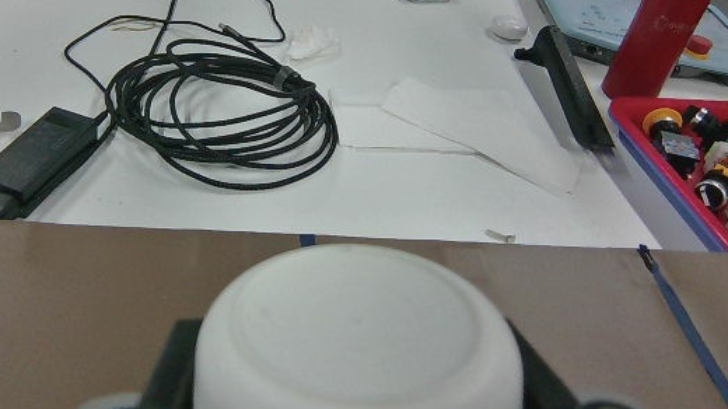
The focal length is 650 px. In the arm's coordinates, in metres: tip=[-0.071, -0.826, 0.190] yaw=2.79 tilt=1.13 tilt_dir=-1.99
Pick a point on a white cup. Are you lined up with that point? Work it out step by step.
White cup: pixel (357, 348)
Going straight down, the gripper lands at: (340, 349)
Offset right in the picture ~ -0.006 m (as if seen from straight overhead; perspective puts the point's pixel right of the landing spot)
Offset up in the picture ~ -0.031 m
Picture right, in the arm's axes = (cos(yaw), sin(yaw)) = (cos(2.79), sin(2.79)) = (-0.939, 0.344)
Picture up, in the arm's axes = (-sin(yaw), cos(yaw)) = (-0.344, -0.939)
Move = offset right * picture right + offset up * picture up = -0.006 * (-0.939, 0.344) + (-0.031) * (-0.344, -0.939) = (0.016, 0.027) m
Target = tip + move = (-0.071, -0.826) + (0.016, 0.027) = (-0.055, -0.799) m
Distance to move = sqrt(0.016**2 + 0.027**2) = 0.031 m
Lined up (within 0.02 m)? 0.031 >= 0.02, so no
